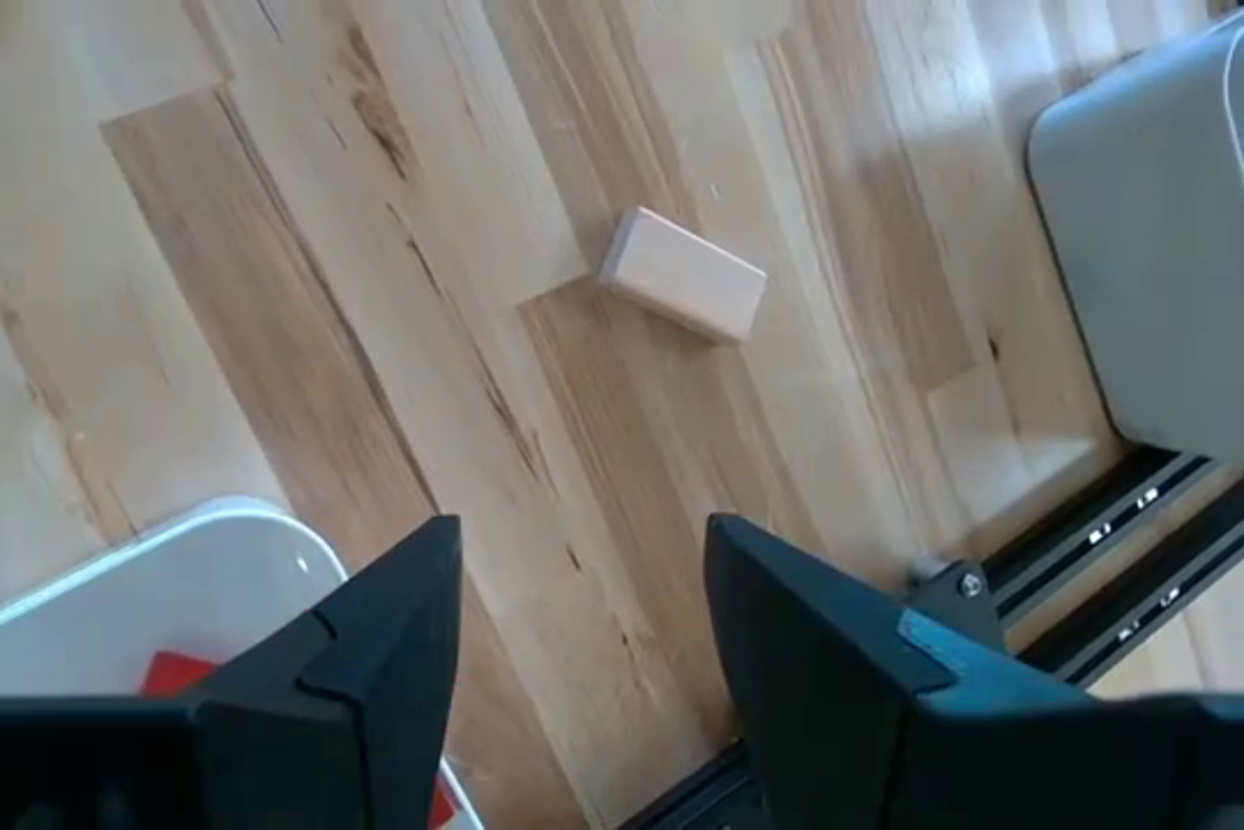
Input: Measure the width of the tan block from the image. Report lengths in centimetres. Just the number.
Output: 3.2
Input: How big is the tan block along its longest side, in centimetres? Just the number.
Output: 6.5
